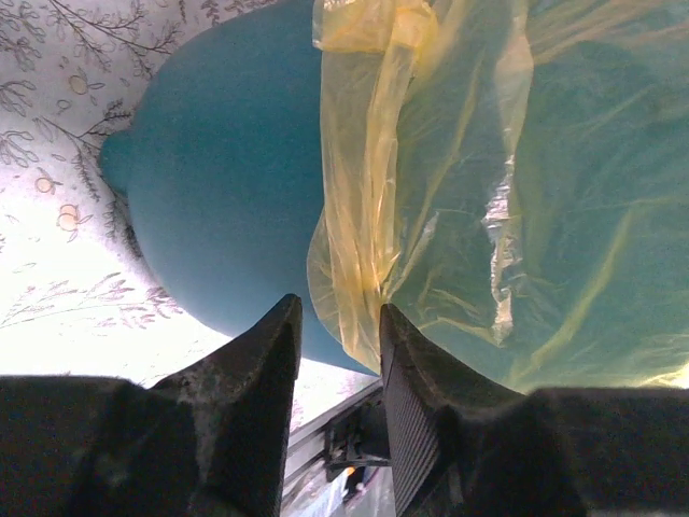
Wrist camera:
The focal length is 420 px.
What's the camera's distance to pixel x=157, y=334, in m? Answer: Pixel x=157, y=334 sits about 0.264 m away.
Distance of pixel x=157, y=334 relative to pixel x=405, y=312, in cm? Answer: roughly 18.4 cm
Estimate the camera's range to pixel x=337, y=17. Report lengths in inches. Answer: I'd estimate 5.1 in.
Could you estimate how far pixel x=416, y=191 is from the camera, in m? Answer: Estimated at 0.140 m.
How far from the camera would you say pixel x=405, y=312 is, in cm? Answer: Roughly 14.7 cm.
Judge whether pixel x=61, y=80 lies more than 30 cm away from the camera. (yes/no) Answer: no
